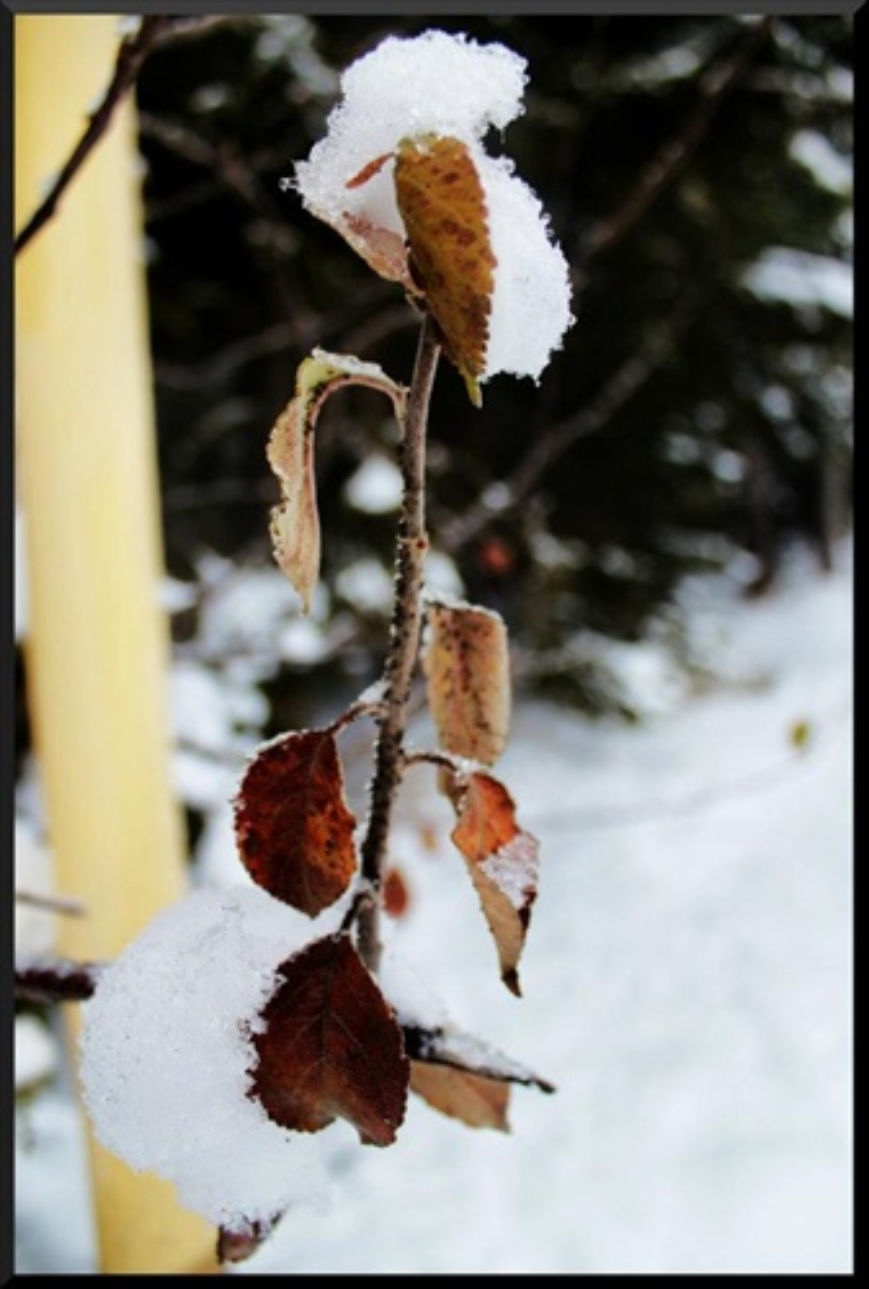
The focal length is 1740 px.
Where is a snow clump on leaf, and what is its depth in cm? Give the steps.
Pixel: (462, 117)
Opposite edges: (372, 52), (542, 369)
Size in pixels = √((542 − 372)² + (369 − 52)²) = 360 px
Real size ≈ 5.4 cm
Depth = focal length × real size / size in pixels = 1740 × 5.4 / 360 = 26.1 cm
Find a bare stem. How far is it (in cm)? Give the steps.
Pixel: (400, 638)
Opposite edges: (370, 968), (426, 318)
Size in pixels = √((426 − 370)² + (968 − 318)²) = 652 px
Real size ≈ 10.1 cm
Depth = focal length × real size / size in pixels = 1740 × 10.1 / 652 = 27.0 cm
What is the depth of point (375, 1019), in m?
0.268
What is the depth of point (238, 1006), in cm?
27.9
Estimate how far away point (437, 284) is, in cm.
25.7
